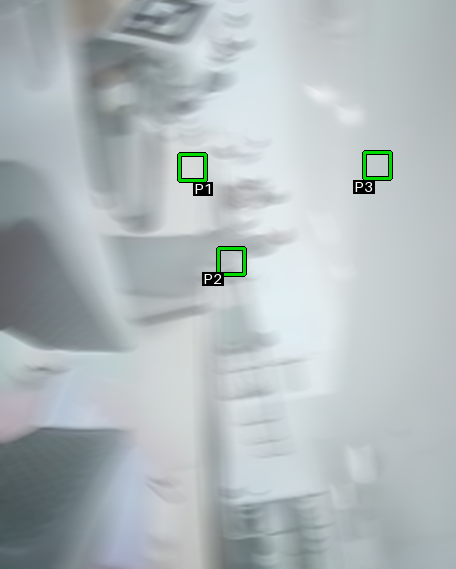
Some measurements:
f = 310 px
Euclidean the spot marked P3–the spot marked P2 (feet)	7.1
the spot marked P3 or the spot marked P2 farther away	spot marked P3
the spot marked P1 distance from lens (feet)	7.1
